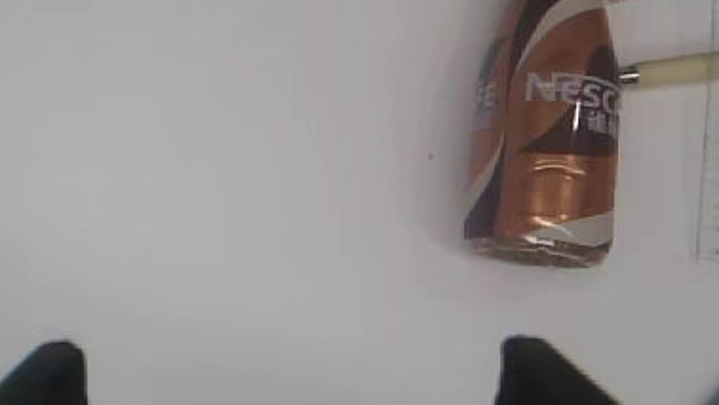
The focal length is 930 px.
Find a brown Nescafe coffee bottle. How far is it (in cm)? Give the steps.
Pixel: (543, 187)
Opposite edges: (486, 62), (617, 72)
Apparent size = sqrt((617 - 486)^2 + (72 - 62)^2) = 131 px
Actual size ≈ 5.0 cm
Depth = focal length * actual size / apparent size = 930 * 5.0 / 131 = 35.5 cm
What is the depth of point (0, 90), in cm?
41.5
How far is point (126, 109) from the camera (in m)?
0.414
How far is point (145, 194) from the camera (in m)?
0.407
